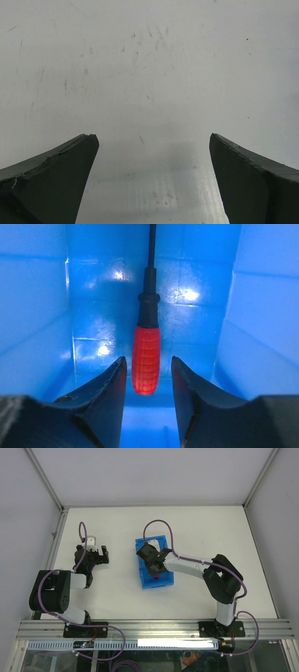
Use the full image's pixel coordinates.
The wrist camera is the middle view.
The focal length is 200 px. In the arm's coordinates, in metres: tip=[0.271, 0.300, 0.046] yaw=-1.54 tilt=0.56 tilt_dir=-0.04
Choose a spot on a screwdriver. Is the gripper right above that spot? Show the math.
Screwdriver: at (146, 364)
Where the gripper would land: (149, 358)
Gap right in the picture ≈ -0.003 m
Gap up in the picture ≈ -0.005 m
Picture right, in the arm's axes = (cos(yaw), sin(yaw)) = (cos(-1.54), sin(-1.54)) = (0.031, -1.000)
Picture up, in the arm's axes = (-sin(yaw), cos(yaw)) = (1.000, 0.031)
Move = gap right × picture right + gap up × picture up = -0.003 × (0.031, -1.000) + (-0.005) × (1.000, 0.031) = (-0.005, 0.003) m
Target = tip + move = (0.271, 0.300) + (-0.005, 0.003) = (0.266, 0.303) m
Distance to move = √((-0.005)² + 0.003²) = 0.006 m
Lined up (within 0.02 m)? 0.006 < 0.02, so yes
